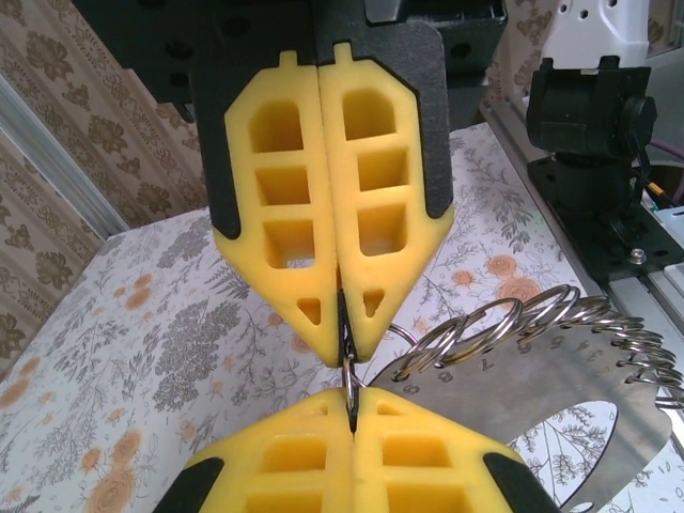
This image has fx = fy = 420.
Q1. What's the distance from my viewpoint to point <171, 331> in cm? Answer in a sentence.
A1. The camera sees point <171, 331> at a depth of 50.3cm.

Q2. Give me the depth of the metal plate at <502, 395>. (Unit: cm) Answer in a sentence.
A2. In camera coordinates, the metal plate at <502, 395> has a depth of 10.9cm.

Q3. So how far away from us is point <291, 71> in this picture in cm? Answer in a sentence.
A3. Seen from the camera, point <291, 71> lies at a depth of 8.3cm.

